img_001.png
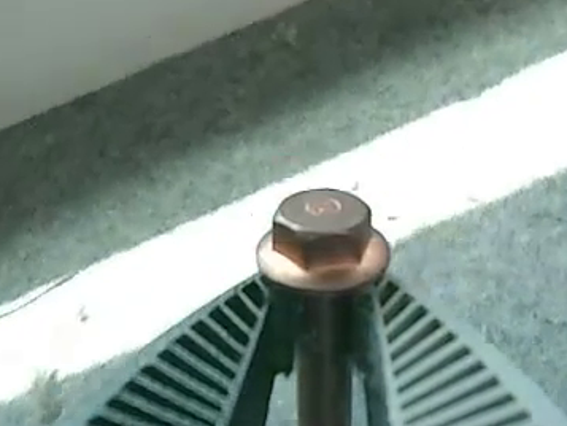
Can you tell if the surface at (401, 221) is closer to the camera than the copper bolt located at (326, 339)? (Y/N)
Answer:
N
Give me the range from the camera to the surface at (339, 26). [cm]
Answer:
~47.5cm
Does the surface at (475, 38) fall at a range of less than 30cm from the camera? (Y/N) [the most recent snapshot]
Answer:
N
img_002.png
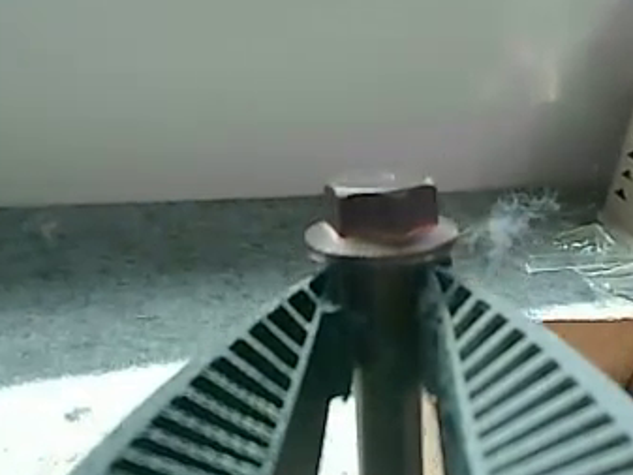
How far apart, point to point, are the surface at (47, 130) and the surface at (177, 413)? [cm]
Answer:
~41.2cm
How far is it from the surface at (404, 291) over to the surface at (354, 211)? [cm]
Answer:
~1.3cm
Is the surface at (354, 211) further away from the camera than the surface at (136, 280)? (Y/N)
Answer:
N
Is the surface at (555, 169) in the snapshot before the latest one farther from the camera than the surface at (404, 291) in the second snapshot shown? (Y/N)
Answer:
Y
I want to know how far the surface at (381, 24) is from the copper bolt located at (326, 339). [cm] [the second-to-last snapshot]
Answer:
~38.3cm
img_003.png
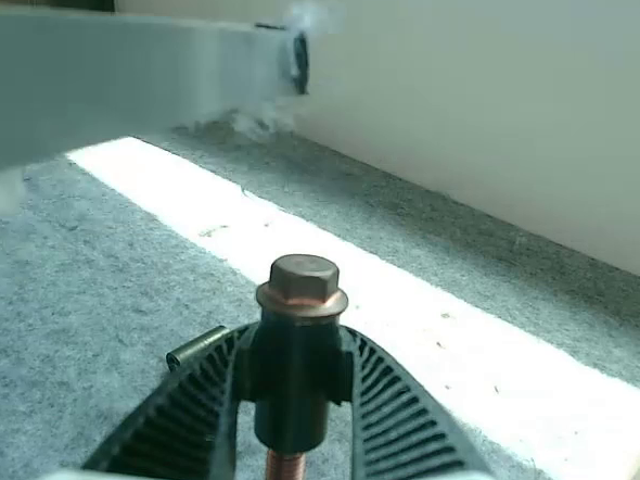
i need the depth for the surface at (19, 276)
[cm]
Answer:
~30.8cm
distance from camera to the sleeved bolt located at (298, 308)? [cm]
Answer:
~11.1cm
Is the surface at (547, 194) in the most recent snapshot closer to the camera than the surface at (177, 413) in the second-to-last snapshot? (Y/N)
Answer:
N
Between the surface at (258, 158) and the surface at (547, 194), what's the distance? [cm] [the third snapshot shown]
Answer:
~27.7cm
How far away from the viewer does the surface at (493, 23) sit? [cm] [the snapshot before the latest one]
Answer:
~57.2cm
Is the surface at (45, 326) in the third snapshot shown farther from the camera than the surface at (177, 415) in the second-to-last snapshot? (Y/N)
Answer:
Y
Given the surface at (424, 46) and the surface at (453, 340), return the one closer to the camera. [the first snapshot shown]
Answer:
the surface at (453, 340)
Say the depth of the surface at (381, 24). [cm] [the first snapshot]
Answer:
~46.5cm
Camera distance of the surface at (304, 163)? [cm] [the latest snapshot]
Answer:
~51.1cm
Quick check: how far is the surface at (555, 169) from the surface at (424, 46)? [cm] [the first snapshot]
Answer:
~12.4cm
